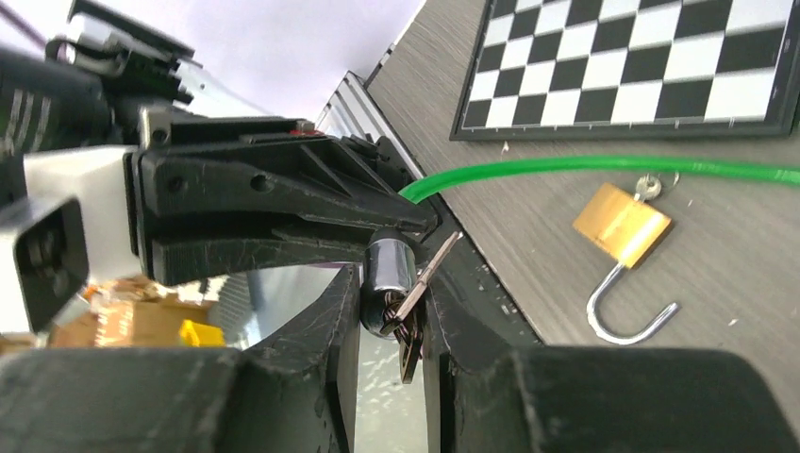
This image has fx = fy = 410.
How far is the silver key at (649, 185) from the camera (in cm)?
32.8
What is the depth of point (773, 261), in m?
0.283
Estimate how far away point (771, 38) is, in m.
0.295
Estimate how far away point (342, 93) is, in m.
0.758
